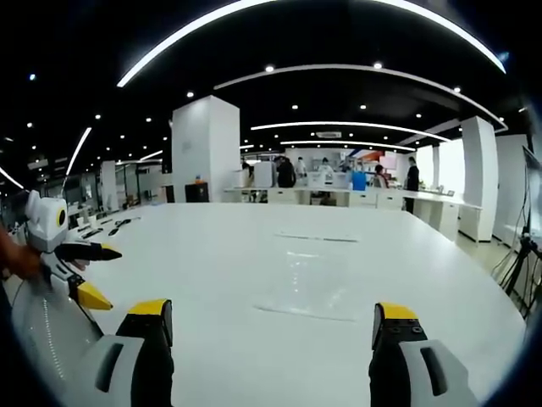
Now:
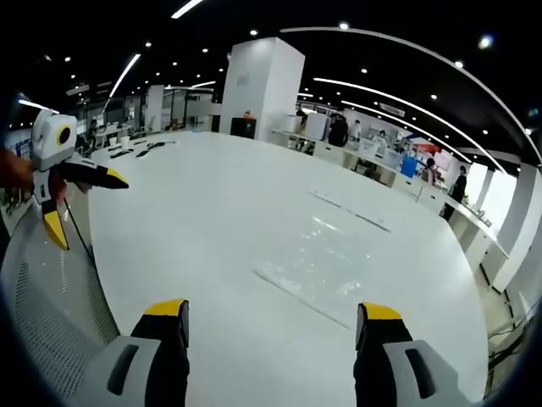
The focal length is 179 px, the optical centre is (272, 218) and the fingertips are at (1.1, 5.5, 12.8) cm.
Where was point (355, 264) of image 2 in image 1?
[338, 276]
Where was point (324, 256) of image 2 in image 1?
[308, 278]
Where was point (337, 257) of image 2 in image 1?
[320, 275]
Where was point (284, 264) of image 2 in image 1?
[276, 293]
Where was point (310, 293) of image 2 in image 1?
[307, 308]
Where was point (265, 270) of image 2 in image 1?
[262, 302]
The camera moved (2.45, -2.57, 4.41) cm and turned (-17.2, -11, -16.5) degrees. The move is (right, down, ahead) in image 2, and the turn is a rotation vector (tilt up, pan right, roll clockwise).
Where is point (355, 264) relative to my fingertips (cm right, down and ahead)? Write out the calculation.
Match in image 1: (338, 276)
Lens distortion: too large to triangulate
Depth ≈ 31.4 cm
Right of the camera ≈ 16.2 cm
Down from the camera ≈ 9.0 cm
From the fingertips = (right, down, depth) − fingertips = (16.2, 9.0, 31.4) − (1.1, 5.5, 12.8) = (15.1, 3.5, 18.6) cm
If I closed now, would that point be between the fingertips? no
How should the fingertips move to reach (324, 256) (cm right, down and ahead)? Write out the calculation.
Match in image 1: (308, 278)
Lens distortion: too large to triangulate
Depth ≈ 32.3 cm
Right of the camera ≈ 10.0 cm
Down from the camera ≈ 7.1 cm
From the fingertips = (right, down, depth) − fingertips = (10.0, 7.1, 32.3) − (1.1, 5.5, 12.8) = (8.9, 1.6, 19.5) cm
If I closed now, would that point be between the fingertips? no
